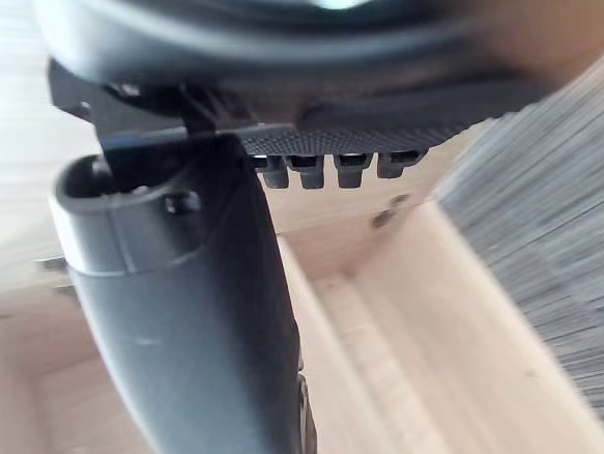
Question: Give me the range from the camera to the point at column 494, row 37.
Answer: It's about 1.6in away.

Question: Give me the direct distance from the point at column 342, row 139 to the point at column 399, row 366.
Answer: Close to 26.2in.

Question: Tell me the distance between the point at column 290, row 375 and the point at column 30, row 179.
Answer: approx 10.4in

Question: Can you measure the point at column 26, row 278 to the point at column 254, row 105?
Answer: About 13.9in apart.

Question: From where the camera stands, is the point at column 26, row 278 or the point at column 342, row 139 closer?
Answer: The point at column 342, row 139 sits closer.

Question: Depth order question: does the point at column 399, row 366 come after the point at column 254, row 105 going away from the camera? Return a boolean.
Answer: True

